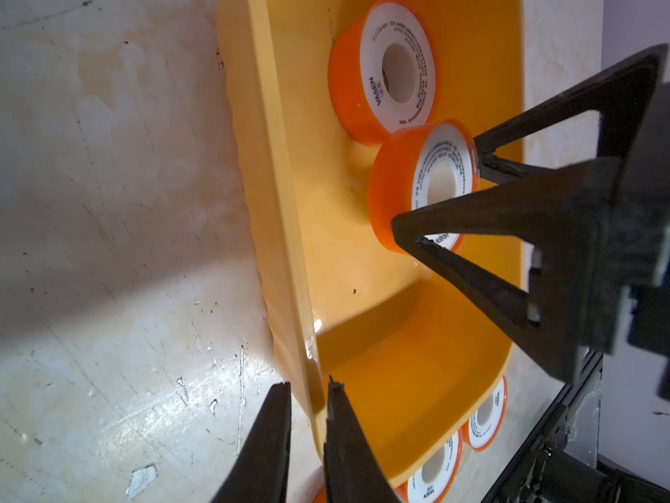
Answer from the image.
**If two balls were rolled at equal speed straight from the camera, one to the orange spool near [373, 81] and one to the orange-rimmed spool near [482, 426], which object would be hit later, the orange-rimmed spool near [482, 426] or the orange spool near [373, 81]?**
the orange-rimmed spool

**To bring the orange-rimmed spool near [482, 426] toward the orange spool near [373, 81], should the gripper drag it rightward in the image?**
no

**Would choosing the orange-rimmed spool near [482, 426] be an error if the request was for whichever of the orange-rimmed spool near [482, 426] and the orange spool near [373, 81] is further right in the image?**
no

